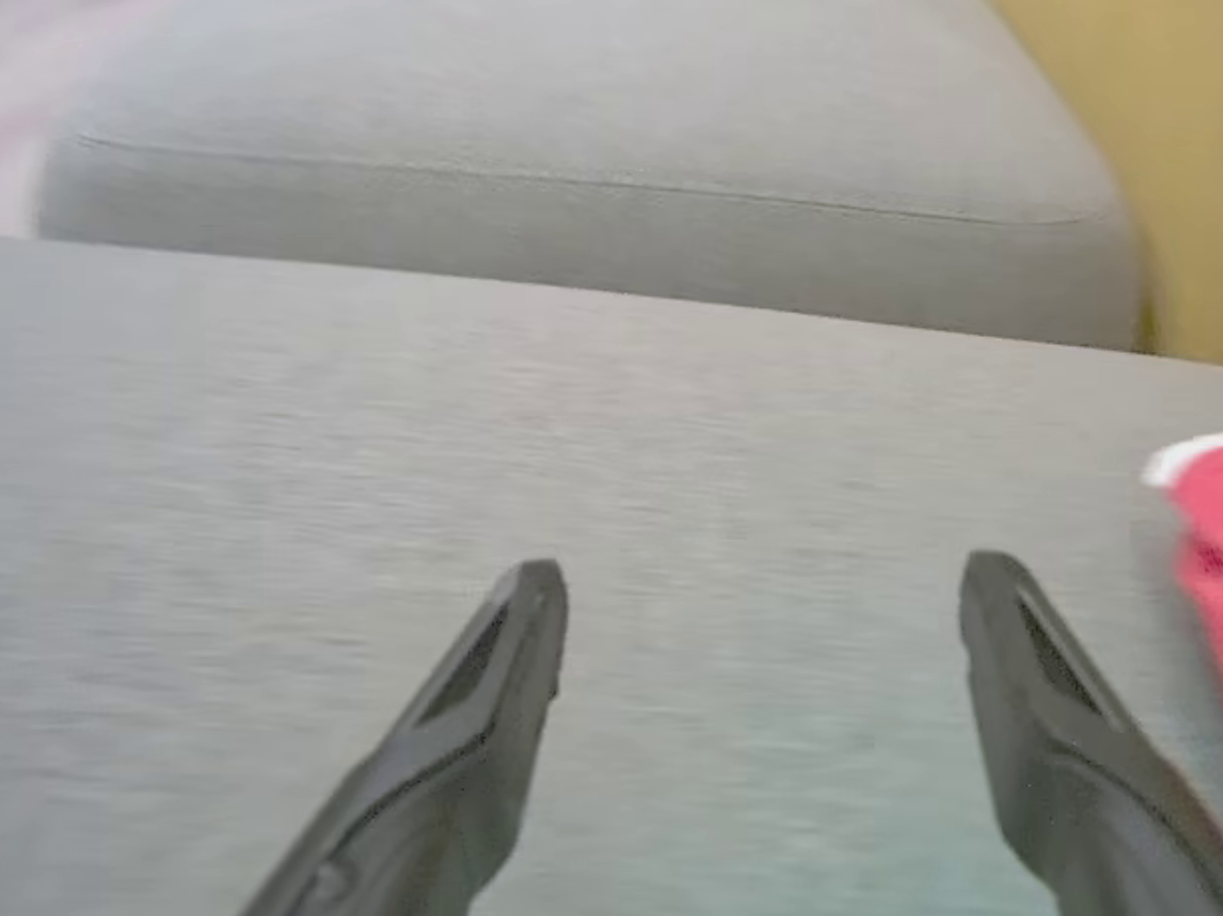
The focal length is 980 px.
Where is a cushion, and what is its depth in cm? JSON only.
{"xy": [610, 64], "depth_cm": 49.7}
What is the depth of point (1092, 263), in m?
0.506
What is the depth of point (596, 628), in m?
0.183
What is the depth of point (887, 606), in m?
0.199
